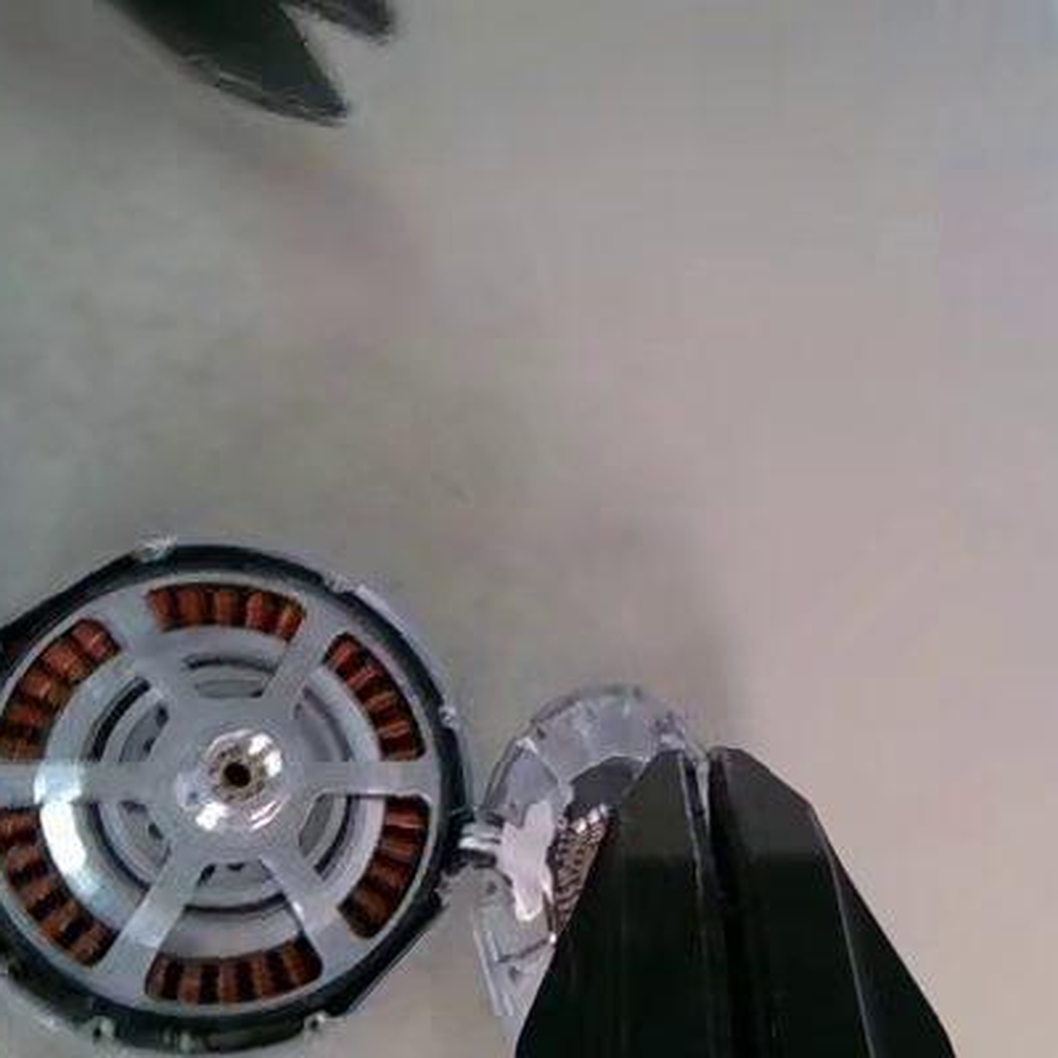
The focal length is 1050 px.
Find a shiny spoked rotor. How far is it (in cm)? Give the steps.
Location: (197, 773)
Opposite edges: (126, 1040), (263, 554)
Size in the image = √((263 − 126)² + (1040 − 554)²) = 505 px
True size ≈ 8.2 cm
Distance = focal length × true size / size in the image = 1050 × 8.2 / 505 = 17.0 cm
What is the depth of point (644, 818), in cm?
8.6
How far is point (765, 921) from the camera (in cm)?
7.3
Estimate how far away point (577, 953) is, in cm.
7.4
